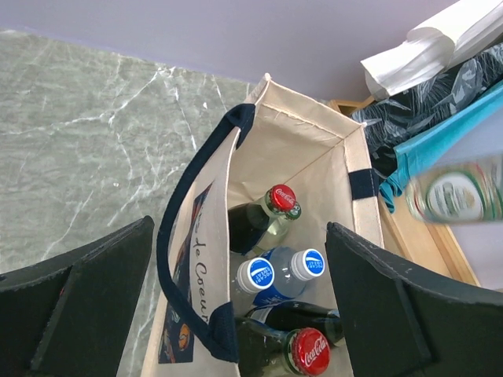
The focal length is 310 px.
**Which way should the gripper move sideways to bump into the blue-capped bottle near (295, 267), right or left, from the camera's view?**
Right

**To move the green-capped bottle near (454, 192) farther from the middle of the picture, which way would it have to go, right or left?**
Right

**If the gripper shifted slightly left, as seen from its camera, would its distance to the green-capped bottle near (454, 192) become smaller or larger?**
Larger

